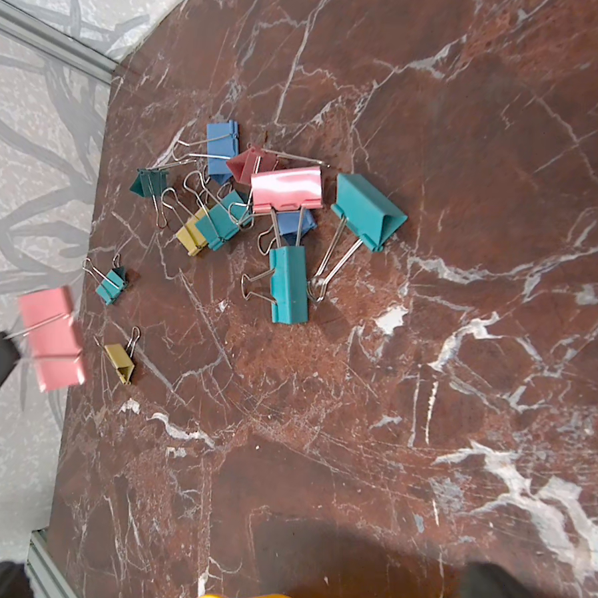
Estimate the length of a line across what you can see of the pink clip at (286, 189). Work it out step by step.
Actual size ≈ 5.1 cm
Edges: (251, 193), (321, 187)
Size in pixels = √((321 − 251)² + (193 − 187)²) = 70 px
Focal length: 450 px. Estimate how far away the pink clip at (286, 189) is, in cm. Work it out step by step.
Depth = focal length × actual size ÷ size in pixels = 450 × 5.1 ÷ 70 = 32.8 cm
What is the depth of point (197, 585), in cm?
38.5
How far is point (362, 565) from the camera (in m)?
0.267
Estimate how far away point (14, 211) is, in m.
0.697
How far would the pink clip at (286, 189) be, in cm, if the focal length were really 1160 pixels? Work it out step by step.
Depth = focal length × actual size ÷ size in pixels = 1160 × 5.1 ÷ 70 = 84.5 cm
